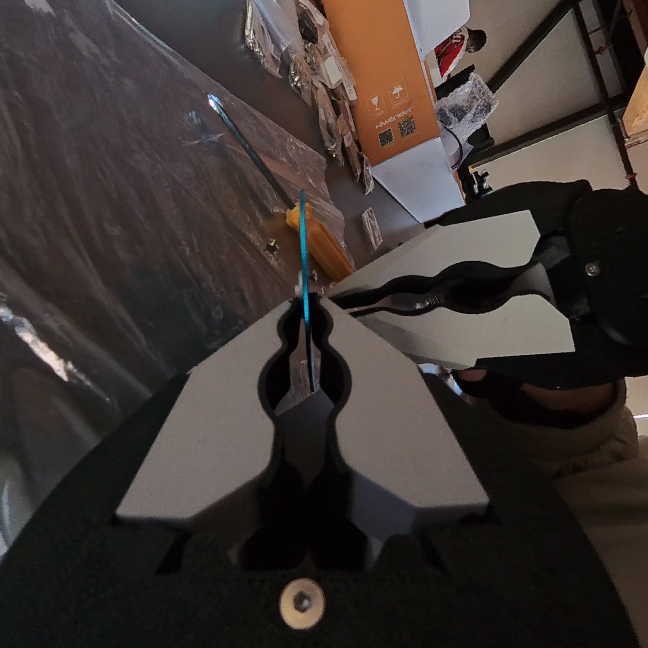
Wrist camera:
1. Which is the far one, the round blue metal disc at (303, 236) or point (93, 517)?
round blue metal disc at (303, 236)
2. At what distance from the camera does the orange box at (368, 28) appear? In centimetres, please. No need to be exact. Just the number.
44
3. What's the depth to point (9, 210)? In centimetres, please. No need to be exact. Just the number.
10
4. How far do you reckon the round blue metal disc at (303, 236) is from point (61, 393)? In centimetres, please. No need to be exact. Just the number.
9
